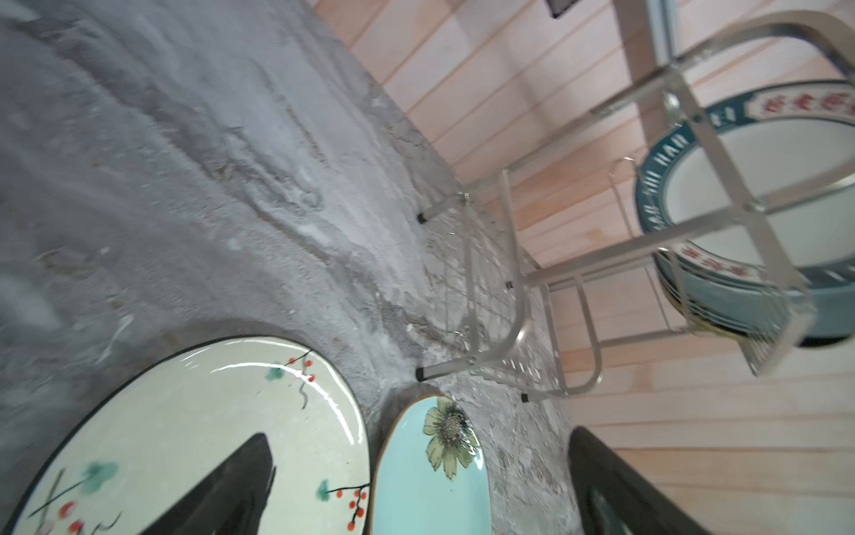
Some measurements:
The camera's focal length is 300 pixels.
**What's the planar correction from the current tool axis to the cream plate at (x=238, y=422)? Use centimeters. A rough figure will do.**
The in-plane displacement from the gripper axis to the cream plate at (x=238, y=422) amounts to 12 centimeters to the left and 9 centimeters down.

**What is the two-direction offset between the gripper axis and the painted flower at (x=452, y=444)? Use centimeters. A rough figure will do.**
Shift 4 centimeters to the right and 25 centimeters down.

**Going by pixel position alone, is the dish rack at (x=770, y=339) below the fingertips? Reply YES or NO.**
NO.

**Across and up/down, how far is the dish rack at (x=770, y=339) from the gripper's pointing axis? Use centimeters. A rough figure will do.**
Aligning the claw with the dish rack at (x=770, y=339) in the gripper frame takes 37 centimeters to the right and 11 centimeters down.

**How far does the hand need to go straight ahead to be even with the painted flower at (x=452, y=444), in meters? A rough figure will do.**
0.17 meters more.

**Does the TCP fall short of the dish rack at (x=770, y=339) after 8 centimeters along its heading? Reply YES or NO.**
YES

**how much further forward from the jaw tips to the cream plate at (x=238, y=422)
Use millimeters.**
Looks like 78 millimeters.

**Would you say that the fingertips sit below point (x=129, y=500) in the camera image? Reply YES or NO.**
NO.

